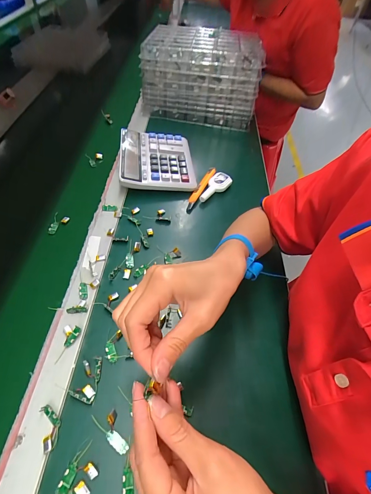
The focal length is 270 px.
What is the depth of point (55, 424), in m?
0.31
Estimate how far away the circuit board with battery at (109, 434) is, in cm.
30.9
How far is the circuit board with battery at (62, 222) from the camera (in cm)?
51.6
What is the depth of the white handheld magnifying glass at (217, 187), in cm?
57.5
